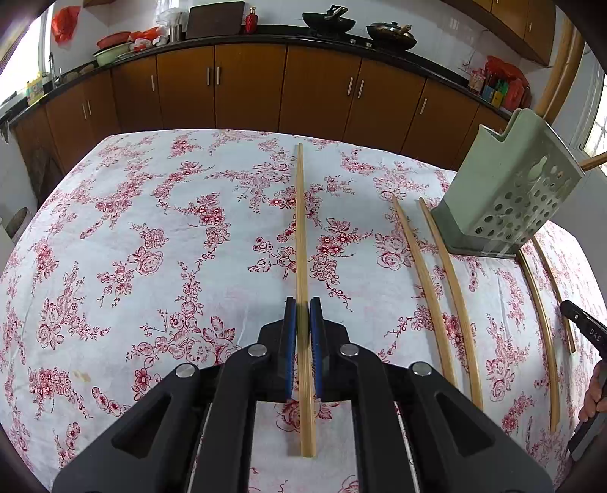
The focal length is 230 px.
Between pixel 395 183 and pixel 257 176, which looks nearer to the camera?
pixel 257 176

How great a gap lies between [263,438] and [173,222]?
0.152m

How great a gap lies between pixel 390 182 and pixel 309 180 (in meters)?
0.085

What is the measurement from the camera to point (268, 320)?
0.122 metres

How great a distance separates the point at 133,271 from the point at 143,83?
4.872ft

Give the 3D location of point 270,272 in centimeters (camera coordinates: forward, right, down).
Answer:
(14.1, -2.0, 1.6)

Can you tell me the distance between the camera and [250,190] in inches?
7.31

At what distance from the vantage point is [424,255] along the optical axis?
17.0 centimetres

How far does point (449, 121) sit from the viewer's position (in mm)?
1053

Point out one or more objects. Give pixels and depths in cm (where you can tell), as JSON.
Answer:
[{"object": "bamboo chopstick", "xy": [300, 227], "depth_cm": 16.4}, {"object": "pale green perforated utensil holder", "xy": [504, 193]}]

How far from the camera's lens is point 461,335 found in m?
0.128

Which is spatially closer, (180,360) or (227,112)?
(180,360)

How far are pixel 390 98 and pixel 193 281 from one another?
1318mm

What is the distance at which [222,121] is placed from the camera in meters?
1.153

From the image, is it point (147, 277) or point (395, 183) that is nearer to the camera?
point (147, 277)

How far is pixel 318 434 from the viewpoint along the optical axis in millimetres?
86

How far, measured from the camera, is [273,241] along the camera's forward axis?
0.157 m

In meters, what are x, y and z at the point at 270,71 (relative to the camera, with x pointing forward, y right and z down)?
(0.933, -0.165, -0.887)
